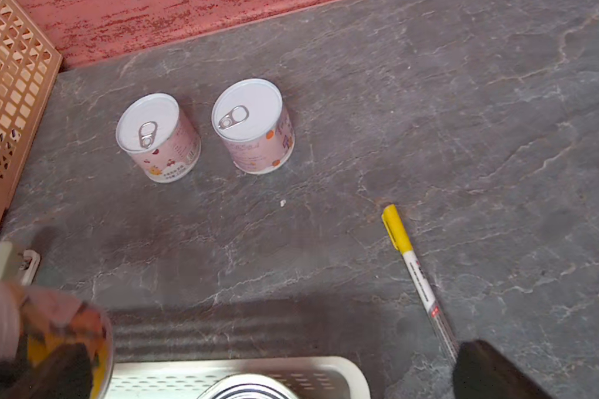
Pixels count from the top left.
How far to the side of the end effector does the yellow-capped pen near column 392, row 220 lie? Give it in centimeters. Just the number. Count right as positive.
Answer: 11.0
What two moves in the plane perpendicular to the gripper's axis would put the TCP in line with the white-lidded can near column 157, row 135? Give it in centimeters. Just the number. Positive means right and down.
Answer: (-11.8, 9.4)
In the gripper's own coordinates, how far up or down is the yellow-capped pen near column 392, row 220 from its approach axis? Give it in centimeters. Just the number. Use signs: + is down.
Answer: 12.8
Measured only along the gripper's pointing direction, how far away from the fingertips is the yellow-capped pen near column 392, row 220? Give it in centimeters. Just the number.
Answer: 22.5
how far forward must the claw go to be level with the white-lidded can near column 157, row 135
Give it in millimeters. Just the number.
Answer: 315
